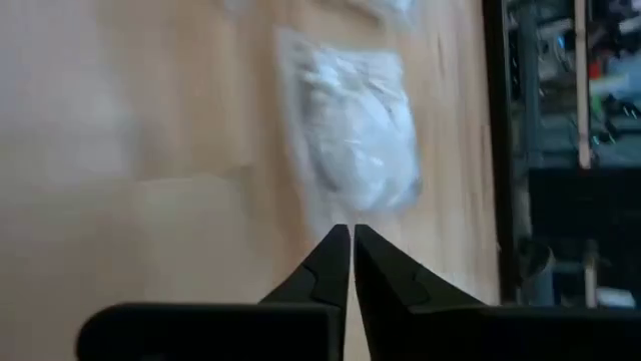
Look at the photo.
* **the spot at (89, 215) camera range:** 8.3 centimeters
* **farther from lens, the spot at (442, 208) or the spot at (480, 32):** The spot at (480, 32)
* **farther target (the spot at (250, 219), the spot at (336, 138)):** The spot at (336, 138)
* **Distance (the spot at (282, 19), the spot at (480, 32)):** 31.0 centimeters
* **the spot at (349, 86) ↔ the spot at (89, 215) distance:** 12.6 centimeters
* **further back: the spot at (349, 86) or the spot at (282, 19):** The spot at (349, 86)
